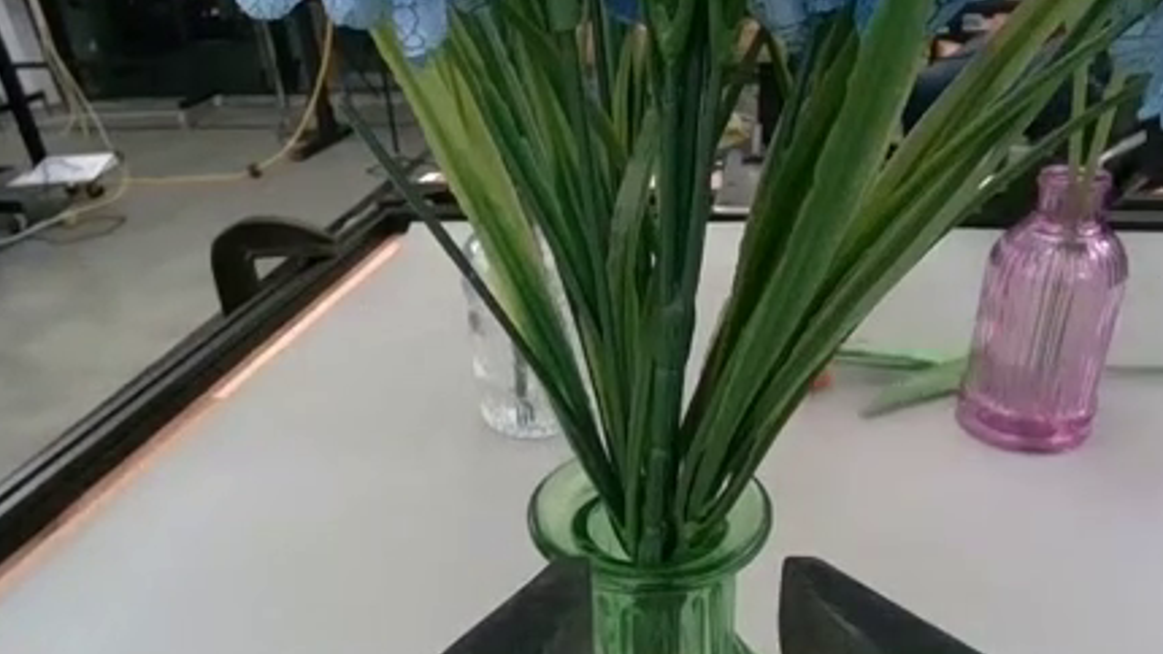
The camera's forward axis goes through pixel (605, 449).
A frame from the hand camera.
In the camera's frame, with x forward, y left, z up, what is the (x, y, z) position of the pink vase in cm?
=> (39.2, -20.3, 8.5)
